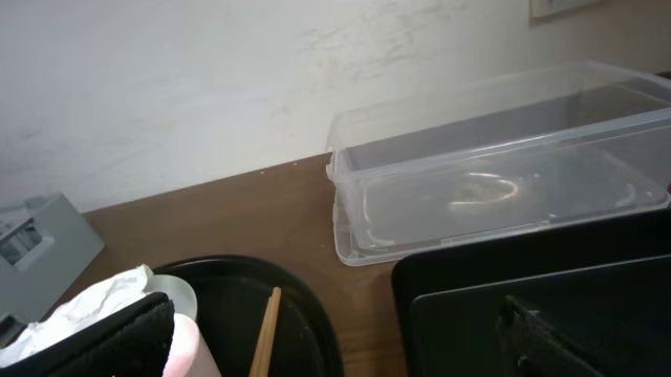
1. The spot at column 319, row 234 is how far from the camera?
42.0 centimetres
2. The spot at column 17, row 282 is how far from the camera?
41.0 centimetres
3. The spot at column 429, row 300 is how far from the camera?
28.9 centimetres
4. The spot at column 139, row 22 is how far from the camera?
51.7 centimetres
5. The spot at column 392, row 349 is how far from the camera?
26.4 centimetres
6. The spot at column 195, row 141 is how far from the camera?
61.2 centimetres
